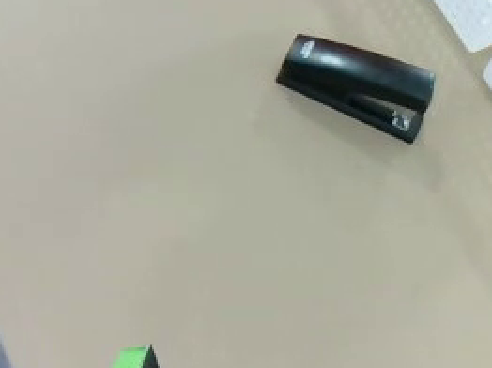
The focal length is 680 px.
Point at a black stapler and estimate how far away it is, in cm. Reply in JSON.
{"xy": [380, 91], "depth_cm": 49.6}
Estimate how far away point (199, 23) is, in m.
0.545
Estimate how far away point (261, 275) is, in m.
0.471
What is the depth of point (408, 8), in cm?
59.0
